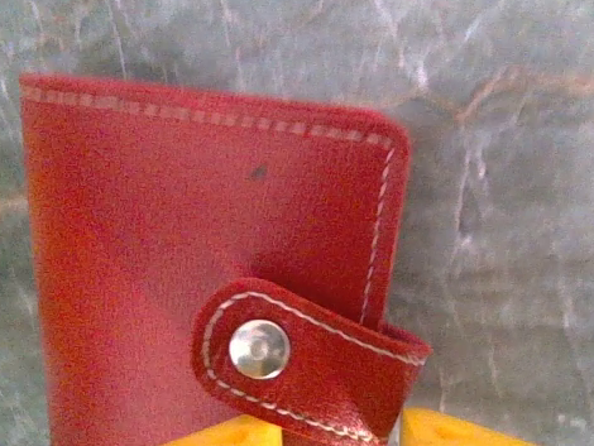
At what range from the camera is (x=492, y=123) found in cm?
8.6

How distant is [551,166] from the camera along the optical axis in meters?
0.084

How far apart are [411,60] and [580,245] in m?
0.045

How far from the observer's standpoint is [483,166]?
0.088 m

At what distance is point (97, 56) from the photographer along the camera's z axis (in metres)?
0.111

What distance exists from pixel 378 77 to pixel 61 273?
73 millimetres

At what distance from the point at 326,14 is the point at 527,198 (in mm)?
50

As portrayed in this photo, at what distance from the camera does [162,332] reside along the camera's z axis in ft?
0.319

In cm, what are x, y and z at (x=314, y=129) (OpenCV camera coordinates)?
(0.3, -1.6, 8.4)

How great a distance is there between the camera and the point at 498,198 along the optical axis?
0.088 m

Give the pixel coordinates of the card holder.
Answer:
(182, 236)

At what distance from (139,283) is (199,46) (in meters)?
0.049

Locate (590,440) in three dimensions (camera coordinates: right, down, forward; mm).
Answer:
(58, 43, 90)

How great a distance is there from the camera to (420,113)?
90 millimetres

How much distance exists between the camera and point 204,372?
0.082 m
